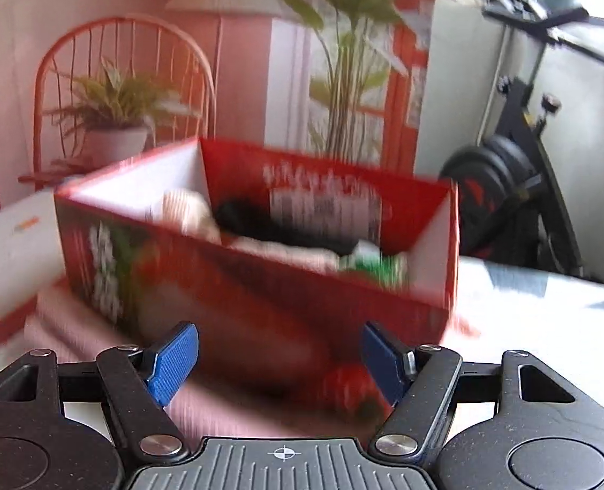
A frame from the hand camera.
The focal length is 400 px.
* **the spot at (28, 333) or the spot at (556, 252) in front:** The spot at (28, 333).
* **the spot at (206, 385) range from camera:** 28 cm.
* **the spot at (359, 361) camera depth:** 23 cm.
